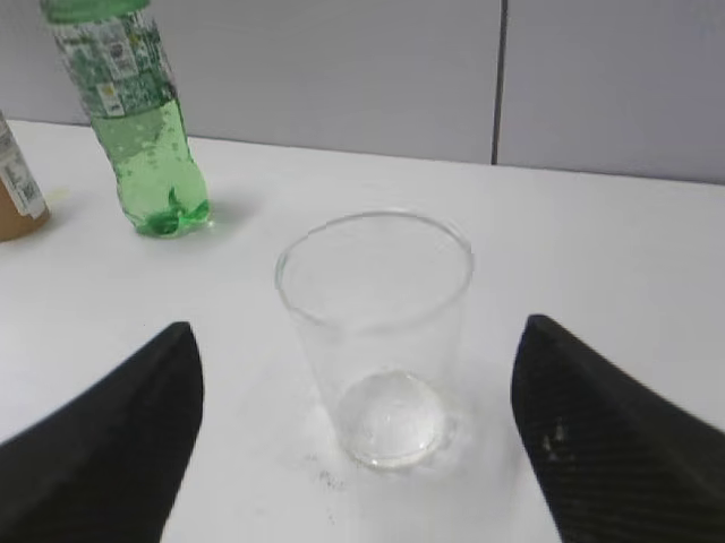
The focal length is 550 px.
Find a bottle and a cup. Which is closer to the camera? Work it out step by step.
Bottle: at (107, 39), depth ≈ 32.1 cm
Cup: at (374, 283), depth ≈ 26.4 cm
Compare the depths: 26.4 < 32.1
Closer to the camera: cup
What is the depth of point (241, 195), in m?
0.449
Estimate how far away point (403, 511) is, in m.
0.223
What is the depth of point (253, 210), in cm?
42.5
